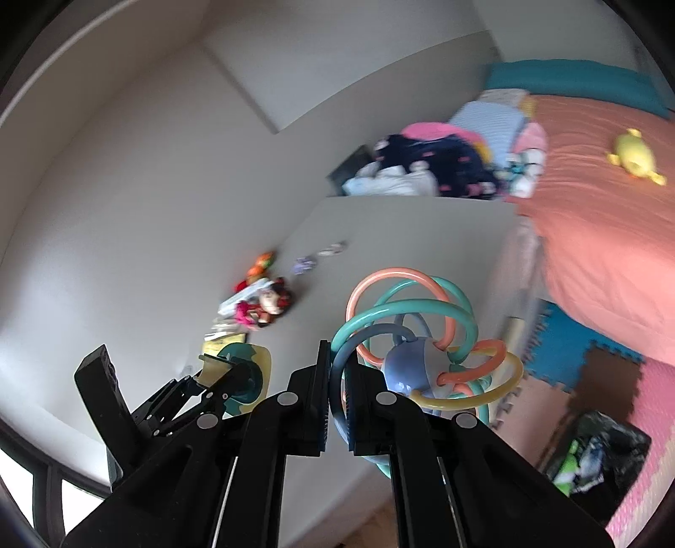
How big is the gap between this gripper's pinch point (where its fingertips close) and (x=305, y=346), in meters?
0.249

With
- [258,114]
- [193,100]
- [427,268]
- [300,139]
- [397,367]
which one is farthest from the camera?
[300,139]

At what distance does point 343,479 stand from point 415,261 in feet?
0.951

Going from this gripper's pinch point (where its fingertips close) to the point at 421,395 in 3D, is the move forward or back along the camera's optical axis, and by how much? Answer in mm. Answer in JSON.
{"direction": "back", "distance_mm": 27}

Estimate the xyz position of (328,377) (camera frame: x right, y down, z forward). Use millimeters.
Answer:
(-4, 36, 97)

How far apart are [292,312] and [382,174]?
1.416ft

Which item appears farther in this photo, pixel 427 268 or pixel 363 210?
pixel 363 210

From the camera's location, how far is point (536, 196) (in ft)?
1.874

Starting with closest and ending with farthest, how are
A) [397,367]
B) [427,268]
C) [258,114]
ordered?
1. [397,367]
2. [427,268]
3. [258,114]

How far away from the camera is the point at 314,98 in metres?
0.556

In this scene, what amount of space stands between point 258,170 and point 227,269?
0.792 feet

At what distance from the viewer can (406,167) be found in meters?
0.599

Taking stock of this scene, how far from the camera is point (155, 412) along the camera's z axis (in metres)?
0.169

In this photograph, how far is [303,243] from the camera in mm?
564

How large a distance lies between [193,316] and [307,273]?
11.74 inches

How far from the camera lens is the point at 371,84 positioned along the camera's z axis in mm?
641

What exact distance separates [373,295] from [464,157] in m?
0.415

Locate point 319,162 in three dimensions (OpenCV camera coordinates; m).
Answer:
(-0.049, -0.318, 0.624)

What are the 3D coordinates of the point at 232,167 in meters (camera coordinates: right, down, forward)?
(-0.236, -0.260, 0.498)

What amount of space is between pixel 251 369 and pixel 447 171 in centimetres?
55.4

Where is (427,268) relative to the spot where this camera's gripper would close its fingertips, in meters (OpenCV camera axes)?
(0.117, -0.057, 0.198)

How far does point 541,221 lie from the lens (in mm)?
542

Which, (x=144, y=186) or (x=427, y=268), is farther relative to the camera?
(x=144, y=186)

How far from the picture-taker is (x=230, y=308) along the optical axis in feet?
1.700

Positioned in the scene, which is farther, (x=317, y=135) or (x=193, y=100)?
(x=317, y=135)

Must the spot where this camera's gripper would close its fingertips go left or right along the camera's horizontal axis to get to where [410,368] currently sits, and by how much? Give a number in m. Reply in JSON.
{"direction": "right", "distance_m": 0.031}

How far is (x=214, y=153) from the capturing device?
464mm
